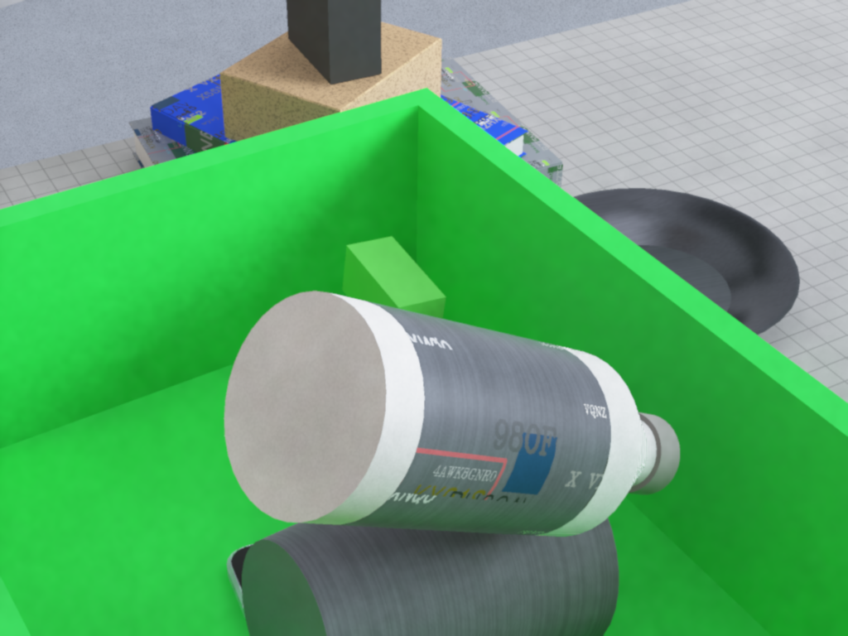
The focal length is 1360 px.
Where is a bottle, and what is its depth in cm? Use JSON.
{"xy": [432, 425], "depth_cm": 36.8}
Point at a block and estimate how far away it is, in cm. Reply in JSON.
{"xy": [390, 278], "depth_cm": 59.5}
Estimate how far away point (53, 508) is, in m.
0.608
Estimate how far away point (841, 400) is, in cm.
49.4
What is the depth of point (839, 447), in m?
0.484
